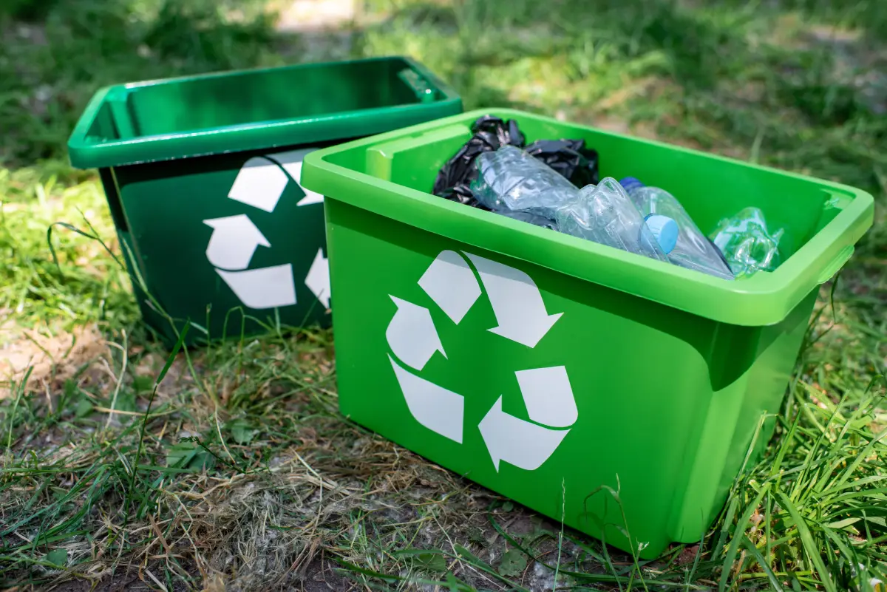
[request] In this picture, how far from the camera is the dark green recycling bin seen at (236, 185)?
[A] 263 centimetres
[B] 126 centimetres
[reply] B
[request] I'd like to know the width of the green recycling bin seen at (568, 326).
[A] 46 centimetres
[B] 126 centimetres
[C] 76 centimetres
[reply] A
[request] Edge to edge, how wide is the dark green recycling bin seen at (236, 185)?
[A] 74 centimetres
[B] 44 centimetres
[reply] B
